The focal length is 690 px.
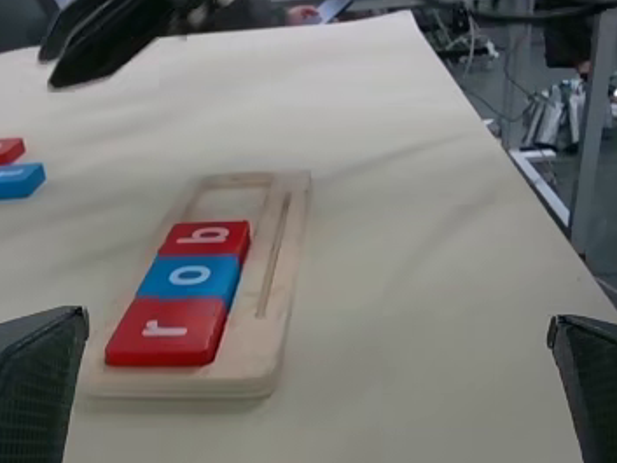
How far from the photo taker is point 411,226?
0.284 meters

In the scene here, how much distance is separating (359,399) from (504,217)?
0.436 ft

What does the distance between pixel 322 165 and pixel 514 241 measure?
0.116m

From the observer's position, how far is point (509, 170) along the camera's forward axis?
0.333 meters

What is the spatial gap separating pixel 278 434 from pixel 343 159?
205mm

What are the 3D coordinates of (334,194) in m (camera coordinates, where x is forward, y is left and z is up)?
(0.318, -0.012, 0.016)

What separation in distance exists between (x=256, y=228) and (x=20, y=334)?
0.635ft

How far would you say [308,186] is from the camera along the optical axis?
1.017 ft

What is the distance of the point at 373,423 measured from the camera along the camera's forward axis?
0.570 ft

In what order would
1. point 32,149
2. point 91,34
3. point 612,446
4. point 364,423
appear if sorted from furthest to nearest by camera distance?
1. point 32,149
2. point 91,34
3. point 364,423
4. point 612,446

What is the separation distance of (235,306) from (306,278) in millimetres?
39

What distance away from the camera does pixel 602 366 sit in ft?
0.294

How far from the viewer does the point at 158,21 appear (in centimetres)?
31.9

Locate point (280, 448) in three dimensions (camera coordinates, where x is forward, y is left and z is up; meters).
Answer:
(0.167, 0.007, -0.054)

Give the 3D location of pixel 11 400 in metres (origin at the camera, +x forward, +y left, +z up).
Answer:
(0.070, 0.032, -0.018)

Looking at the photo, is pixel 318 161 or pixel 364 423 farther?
pixel 318 161

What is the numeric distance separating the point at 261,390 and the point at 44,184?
0.221m

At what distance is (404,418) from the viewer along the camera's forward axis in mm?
175

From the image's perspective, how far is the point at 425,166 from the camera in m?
0.344

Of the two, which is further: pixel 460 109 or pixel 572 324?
pixel 460 109

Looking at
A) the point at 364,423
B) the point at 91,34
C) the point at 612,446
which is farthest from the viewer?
the point at 91,34

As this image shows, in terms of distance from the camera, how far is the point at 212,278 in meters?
0.225
